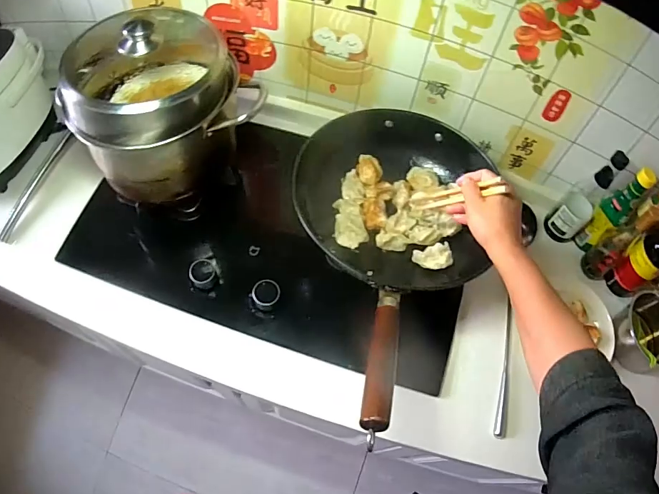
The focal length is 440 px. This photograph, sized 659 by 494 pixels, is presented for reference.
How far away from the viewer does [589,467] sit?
0.260 m

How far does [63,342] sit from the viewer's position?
1.186 metres

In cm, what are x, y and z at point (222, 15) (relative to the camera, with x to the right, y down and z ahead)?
(-19.2, -42.7, 70.8)

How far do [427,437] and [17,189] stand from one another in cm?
91.8

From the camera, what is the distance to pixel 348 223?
0.660 metres

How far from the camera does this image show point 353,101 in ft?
2.649

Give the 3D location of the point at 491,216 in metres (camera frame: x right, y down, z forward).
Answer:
(0.172, -0.036, 0.446)

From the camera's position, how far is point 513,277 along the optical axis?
425 mm

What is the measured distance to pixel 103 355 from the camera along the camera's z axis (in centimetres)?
120.7

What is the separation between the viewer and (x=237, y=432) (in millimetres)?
1174

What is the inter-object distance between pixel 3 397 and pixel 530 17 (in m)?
1.756

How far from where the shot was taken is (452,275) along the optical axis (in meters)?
0.640

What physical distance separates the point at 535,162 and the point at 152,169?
65.9 cm

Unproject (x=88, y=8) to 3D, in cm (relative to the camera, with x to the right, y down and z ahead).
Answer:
(-50.6, -52.5, 73.3)

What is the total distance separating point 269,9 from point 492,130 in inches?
17.60

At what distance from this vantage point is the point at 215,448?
116.2 cm
